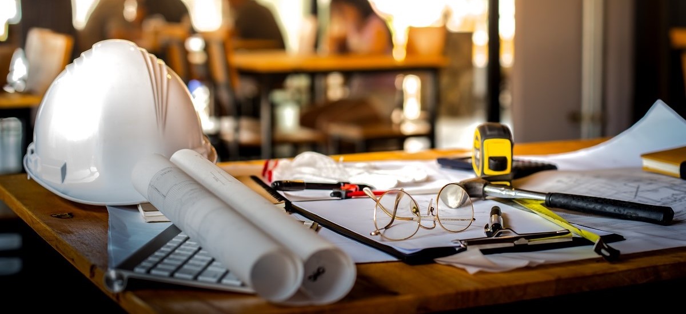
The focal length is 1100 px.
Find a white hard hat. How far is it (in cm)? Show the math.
Pixel: (110, 124)
Endpoints: (34, 179), (178, 76)
Size in pixels = sqrt((178 - 34)^2 + (179 - 76)^2) = 177 px
Actual size ≈ 20.1 cm
Distance from the camera = focal length * actual size / size in pixels = 1100 * 20.1 / 177 = 124.9 cm
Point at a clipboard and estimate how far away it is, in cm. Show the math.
Pixel: (424, 252)
Endpoints: (254, 178), (624, 238)
Size in pixels = sqrt((624 - 254)^2 + (238 - 178)^2) = 375 px
Actual size ≈ 35.9 cm
Distance from the camera = focal length * actual size / size in pixels = 1100 * 35.9 / 375 = 105.3 cm
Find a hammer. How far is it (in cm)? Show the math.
Pixel: (572, 201)
Endpoints: (459, 183), (673, 216)
Size in pixels = sqrt((673 - 459)^2 + (216 - 183)^2) = 217 px
Actual size ≈ 23.2 cm
Distance from the camera = focal length * actual size / size in pixels = 1100 * 23.2 / 217 = 117.6 cm
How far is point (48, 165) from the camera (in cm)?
130.1
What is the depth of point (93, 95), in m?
1.238
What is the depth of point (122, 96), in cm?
123.8
